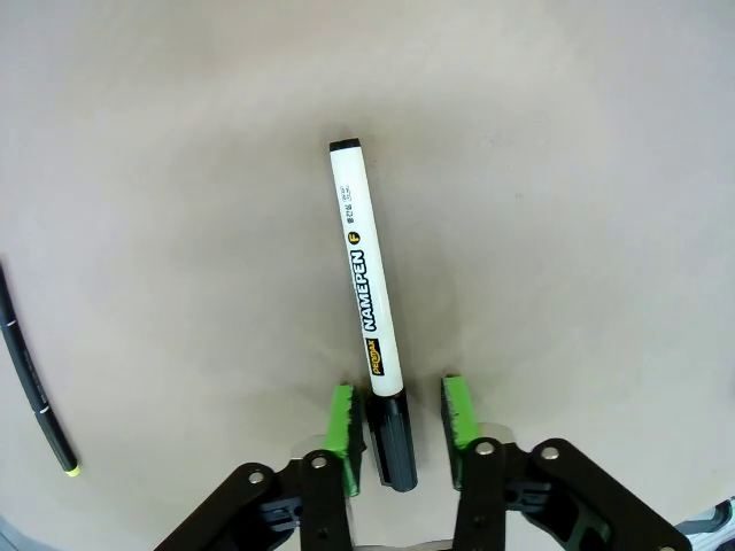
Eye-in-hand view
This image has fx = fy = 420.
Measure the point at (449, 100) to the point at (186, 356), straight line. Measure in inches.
5.4
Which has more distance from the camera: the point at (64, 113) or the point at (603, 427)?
point at (603, 427)
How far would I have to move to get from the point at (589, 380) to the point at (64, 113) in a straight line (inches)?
9.5
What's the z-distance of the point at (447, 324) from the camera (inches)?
5.7
